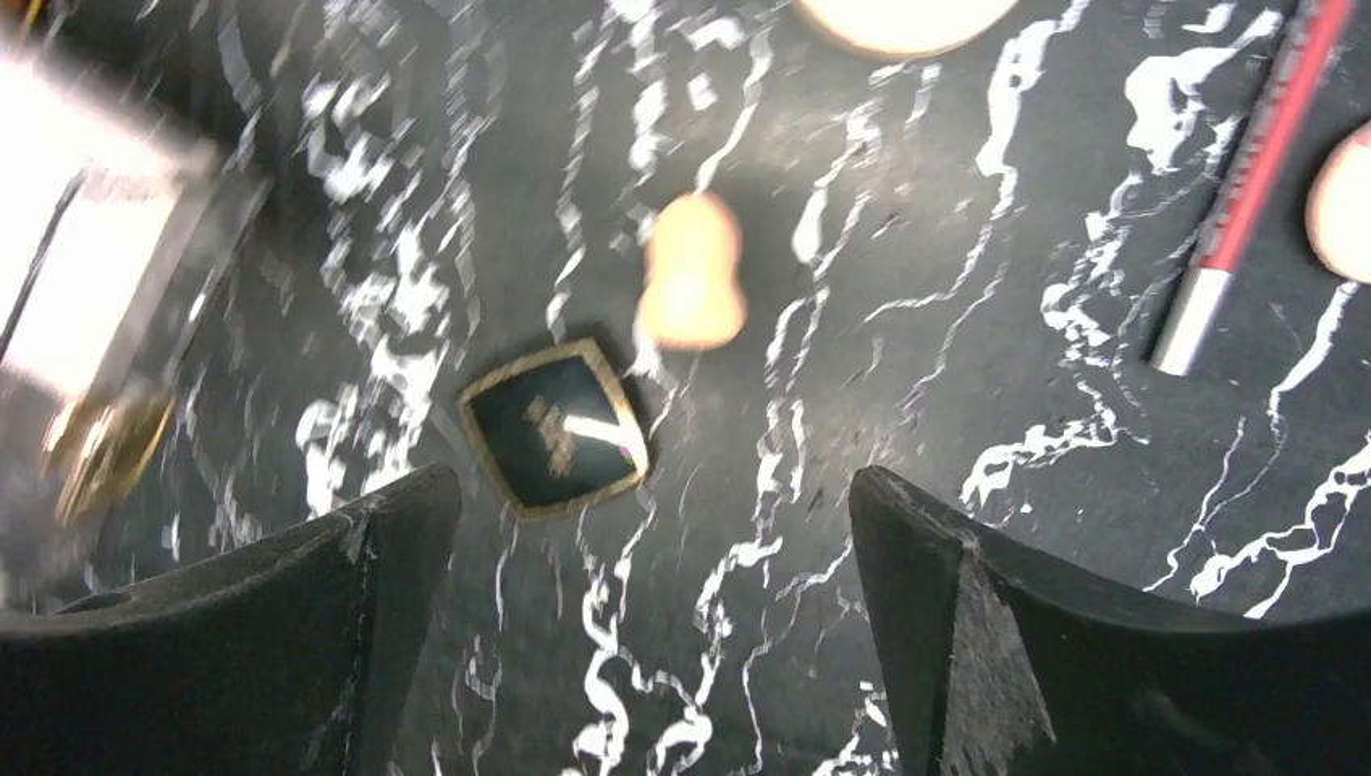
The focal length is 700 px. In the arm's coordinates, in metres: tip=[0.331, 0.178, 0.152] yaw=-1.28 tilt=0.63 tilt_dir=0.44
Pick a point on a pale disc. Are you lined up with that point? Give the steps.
Pale disc: pixel (1334, 217)
Going straight down, the gripper lands at: (700, 352)
Gap right in the image ≈ 0.223 m
Gap up in the image ≈ 0.053 m
Image right, in the arm's axes = (cos(yaw), sin(yaw)) = (cos(-1.28), sin(-1.28)) = (0.287, -0.958)
Image up, in the arm's axes = (-sin(yaw), cos(yaw)) = (0.958, 0.287)
Move = gap right × image right + gap up × image up = 0.223 × (0.287, -0.958) + 0.053 × (0.958, 0.287) = (0.115, -0.198) m
Goal = tip + move = (0.331, 0.178) + (0.115, -0.198) = (0.446, -0.020) m
Length of the move = √(0.115² + (-0.198)²) = 0.229 m
Lined up (within 0.02 m)? 0.229 ≥ 0.02, so no
